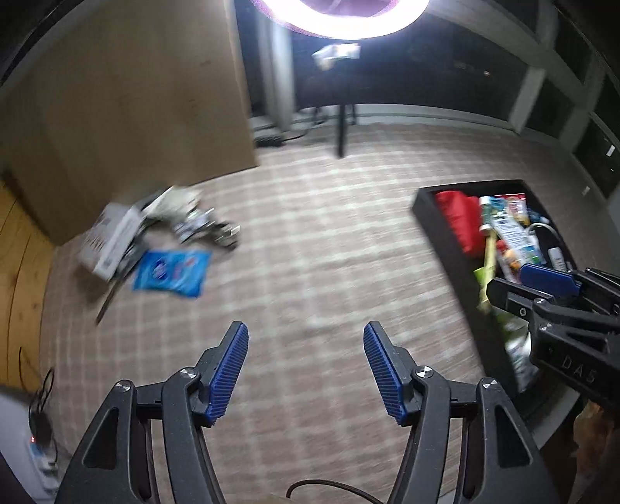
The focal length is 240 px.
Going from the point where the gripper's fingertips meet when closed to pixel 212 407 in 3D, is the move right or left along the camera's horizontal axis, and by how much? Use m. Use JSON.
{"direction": "left", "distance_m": 0.031}

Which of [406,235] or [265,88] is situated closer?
[406,235]

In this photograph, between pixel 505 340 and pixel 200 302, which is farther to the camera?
pixel 200 302

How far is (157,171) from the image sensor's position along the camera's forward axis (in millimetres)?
329

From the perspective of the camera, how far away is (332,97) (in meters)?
0.430

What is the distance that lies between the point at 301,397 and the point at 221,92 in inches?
16.34

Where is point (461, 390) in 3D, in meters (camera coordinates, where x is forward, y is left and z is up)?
(0.060, -0.053, -0.046)

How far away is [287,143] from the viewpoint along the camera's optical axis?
1.388ft

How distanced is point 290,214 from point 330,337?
0.585 ft

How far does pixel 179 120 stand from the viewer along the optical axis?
0.927 feet

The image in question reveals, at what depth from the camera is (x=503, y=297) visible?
18.4 cm

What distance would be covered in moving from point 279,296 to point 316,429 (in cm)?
15.9

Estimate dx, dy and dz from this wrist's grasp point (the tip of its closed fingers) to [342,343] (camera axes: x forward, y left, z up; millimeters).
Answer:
(120, -38, -59)

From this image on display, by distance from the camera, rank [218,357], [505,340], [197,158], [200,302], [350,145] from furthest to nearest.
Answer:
[350,145] → [197,158] → [200,302] → [505,340] → [218,357]

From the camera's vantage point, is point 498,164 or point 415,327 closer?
point 415,327

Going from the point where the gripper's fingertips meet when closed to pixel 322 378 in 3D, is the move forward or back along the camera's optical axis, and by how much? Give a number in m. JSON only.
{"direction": "forward", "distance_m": 0.101}

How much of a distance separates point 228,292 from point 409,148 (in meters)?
0.432

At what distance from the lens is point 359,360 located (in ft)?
0.790

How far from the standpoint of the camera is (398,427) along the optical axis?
0.658ft

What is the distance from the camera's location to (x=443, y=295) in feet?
0.902

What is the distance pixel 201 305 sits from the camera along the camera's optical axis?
0.271 metres

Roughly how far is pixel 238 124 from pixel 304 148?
0.451 ft

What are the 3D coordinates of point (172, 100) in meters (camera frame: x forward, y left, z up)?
(0.255, 0.203, 0.237)

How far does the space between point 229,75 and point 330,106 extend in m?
0.281

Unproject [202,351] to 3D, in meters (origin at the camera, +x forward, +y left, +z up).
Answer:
(0.243, 0.124, -0.109)

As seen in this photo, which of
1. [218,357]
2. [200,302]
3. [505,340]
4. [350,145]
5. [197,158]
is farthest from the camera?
[350,145]

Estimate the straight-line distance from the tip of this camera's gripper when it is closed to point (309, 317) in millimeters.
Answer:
139
